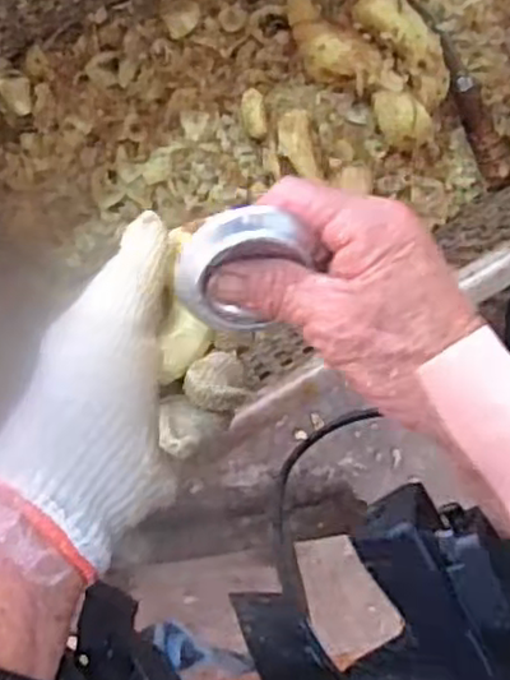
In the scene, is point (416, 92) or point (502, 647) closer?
point (502, 647)

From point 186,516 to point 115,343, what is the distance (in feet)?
1.43

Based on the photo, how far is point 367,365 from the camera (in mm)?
305

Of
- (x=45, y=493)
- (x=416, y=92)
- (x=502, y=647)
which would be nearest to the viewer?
(x=45, y=493)

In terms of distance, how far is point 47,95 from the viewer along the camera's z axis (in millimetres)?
657

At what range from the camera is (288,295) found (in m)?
0.32

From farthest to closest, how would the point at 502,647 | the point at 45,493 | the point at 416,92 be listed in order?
the point at 416,92 > the point at 502,647 > the point at 45,493

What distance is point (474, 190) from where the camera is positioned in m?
0.72

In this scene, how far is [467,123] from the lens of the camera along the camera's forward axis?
0.69m

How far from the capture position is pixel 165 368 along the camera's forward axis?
348 millimetres

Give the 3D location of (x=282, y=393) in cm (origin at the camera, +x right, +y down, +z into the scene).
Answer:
(1.5, 2.7, 46.7)

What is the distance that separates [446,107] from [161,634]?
0.48 meters

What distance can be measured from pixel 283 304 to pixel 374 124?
1.271 feet

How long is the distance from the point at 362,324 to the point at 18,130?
481mm

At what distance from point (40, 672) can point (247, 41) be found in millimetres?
509

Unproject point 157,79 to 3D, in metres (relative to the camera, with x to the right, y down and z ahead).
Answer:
(-0.084, -0.223, 0.661)

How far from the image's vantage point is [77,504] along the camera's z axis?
320mm

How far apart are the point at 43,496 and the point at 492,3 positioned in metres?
0.54

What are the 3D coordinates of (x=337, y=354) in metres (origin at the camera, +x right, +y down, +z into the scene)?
(0.030, 0.004, 0.309)

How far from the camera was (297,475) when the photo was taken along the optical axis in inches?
29.30

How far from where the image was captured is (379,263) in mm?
302

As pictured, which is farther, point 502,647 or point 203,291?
point 502,647

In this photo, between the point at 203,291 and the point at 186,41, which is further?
the point at 186,41
